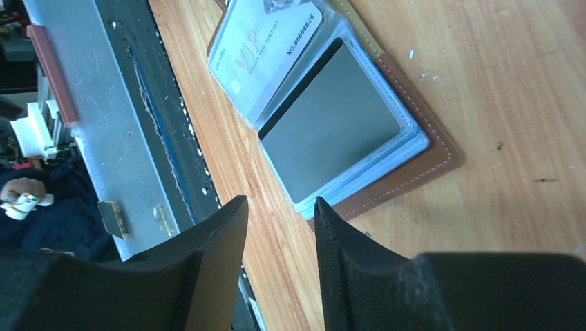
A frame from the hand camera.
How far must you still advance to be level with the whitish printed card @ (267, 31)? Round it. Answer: 8 cm
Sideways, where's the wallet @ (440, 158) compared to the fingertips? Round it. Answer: 7 cm right
